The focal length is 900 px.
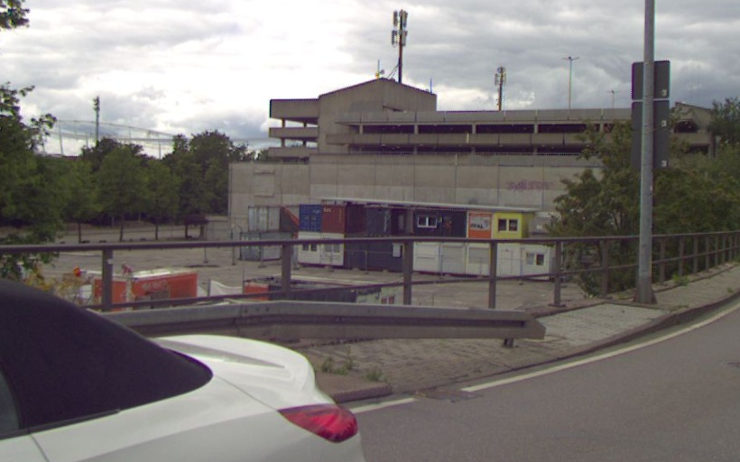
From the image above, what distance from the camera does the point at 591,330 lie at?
38.6 ft

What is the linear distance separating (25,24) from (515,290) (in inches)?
2108

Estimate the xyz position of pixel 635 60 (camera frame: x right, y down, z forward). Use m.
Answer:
(4.33, -2.71, 15.09)

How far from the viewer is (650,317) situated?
13336 millimetres

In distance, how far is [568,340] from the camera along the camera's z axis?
10.8 metres

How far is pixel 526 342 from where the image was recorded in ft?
33.8

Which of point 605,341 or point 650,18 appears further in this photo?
point 650,18

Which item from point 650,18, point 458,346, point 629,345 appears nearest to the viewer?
point 458,346

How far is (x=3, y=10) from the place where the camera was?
17.3 metres

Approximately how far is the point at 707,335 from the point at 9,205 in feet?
39.6

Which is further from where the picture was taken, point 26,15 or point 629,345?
point 26,15

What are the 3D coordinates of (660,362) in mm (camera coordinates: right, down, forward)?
(3007, 1315, 9714)

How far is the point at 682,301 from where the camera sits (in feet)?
49.8

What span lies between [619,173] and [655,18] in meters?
18.9

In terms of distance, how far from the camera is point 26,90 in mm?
19437

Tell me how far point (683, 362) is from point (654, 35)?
6700 millimetres

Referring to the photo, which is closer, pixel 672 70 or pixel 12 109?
pixel 672 70

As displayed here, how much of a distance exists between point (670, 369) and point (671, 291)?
27.1 feet

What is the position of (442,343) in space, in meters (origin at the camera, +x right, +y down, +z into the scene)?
(0.76, 1.16, 9.75)

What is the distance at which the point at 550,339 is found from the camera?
10725 mm

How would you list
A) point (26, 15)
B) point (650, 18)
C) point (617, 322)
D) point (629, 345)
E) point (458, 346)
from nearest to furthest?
point (458, 346) → point (629, 345) → point (617, 322) → point (650, 18) → point (26, 15)

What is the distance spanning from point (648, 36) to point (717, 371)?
7.08 m

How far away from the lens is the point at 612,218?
117 feet
